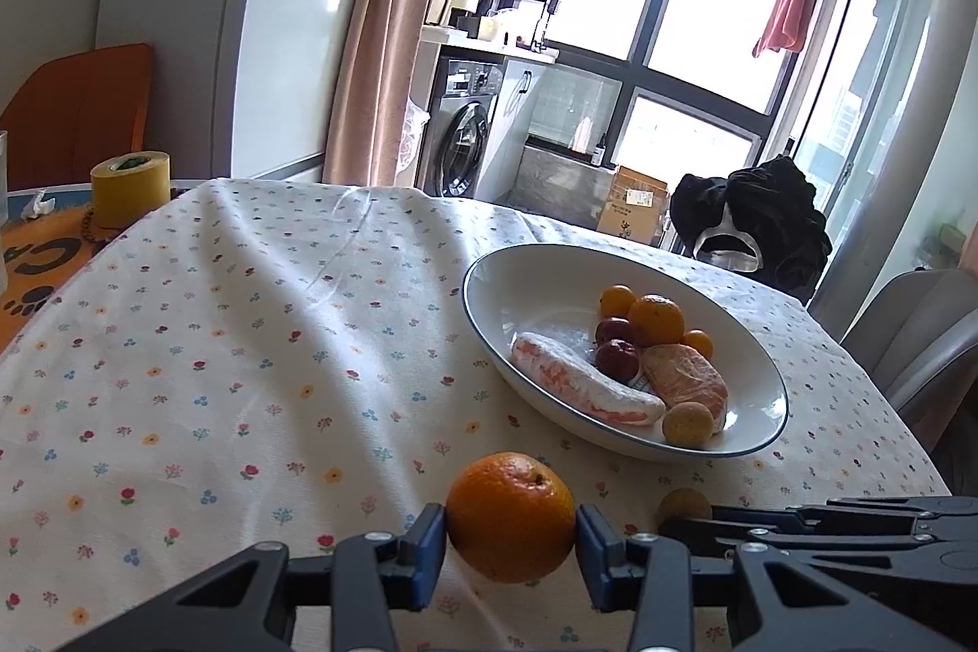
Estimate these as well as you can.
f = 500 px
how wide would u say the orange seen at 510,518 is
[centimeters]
Approximately 3.9 cm.
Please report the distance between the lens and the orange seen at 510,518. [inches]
Approximately 5.3 in.
